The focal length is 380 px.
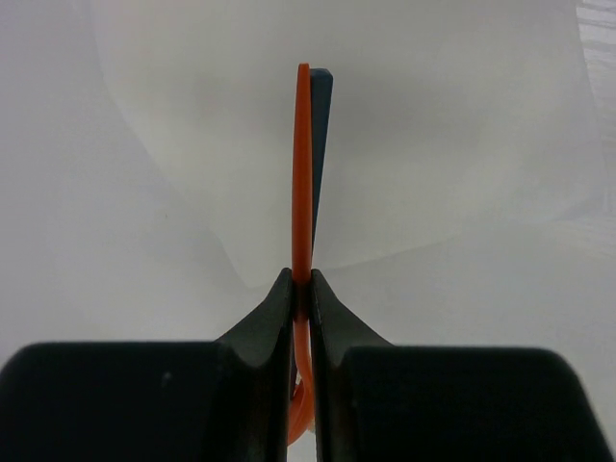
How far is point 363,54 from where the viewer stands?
0.156 metres

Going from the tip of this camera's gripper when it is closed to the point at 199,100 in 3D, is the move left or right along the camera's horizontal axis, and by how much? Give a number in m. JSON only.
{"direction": "left", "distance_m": 0.053}

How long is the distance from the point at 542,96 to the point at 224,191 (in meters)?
0.160

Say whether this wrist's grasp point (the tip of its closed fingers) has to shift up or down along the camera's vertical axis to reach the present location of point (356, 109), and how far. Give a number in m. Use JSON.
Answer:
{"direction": "up", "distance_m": 0.074}

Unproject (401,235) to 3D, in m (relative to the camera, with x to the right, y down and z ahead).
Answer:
(0.048, 0.001, 0.197)

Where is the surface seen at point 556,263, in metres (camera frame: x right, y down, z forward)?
(0.119, 0.014, 0.180)

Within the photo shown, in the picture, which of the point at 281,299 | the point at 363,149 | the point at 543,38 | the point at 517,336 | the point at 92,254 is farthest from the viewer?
the point at 92,254

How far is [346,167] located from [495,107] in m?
0.069

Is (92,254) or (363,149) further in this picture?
(92,254)

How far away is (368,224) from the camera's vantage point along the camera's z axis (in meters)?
0.200

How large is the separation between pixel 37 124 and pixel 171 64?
0.121 metres

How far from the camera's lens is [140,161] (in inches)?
9.04

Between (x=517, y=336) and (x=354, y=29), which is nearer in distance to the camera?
(x=354, y=29)

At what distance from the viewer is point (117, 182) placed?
9.67 inches

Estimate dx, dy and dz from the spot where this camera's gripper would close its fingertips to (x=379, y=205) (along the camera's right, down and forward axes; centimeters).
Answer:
(3.9, -3.2, 4.3)

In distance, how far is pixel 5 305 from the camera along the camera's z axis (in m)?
0.404

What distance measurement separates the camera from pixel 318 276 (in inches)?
5.52

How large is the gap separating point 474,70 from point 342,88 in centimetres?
5.4

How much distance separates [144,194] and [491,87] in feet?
0.672

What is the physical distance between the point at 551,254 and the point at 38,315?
459 millimetres

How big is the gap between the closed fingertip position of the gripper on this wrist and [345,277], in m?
0.082

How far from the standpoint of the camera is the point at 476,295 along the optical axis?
8.05 inches

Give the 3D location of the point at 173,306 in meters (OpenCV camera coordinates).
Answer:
(-0.108, 0.059, 0.302)

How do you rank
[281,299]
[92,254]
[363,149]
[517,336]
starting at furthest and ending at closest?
[92,254]
[517,336]
[363,149]
[281,299]

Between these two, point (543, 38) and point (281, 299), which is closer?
point (281, 299)

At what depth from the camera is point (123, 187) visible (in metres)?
0.246

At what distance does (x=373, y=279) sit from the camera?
0.221 m
